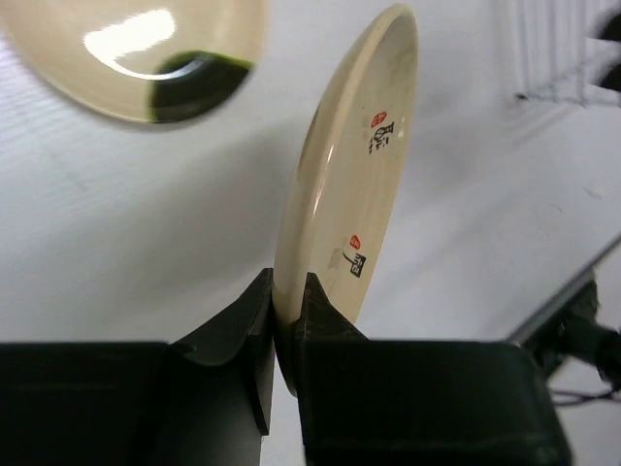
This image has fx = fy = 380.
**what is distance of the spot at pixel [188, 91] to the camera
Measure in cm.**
24.6 cm, roughly.

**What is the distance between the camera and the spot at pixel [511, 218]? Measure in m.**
0.464 m from the camera.

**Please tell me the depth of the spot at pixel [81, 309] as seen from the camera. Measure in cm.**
Approximately 24.4 cm.

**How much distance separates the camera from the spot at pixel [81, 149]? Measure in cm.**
Somewhere near 22.7 cm.

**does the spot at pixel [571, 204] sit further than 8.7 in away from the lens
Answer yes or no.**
yes

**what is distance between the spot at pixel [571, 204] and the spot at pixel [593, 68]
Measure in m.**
Straight line: 0.177 m.

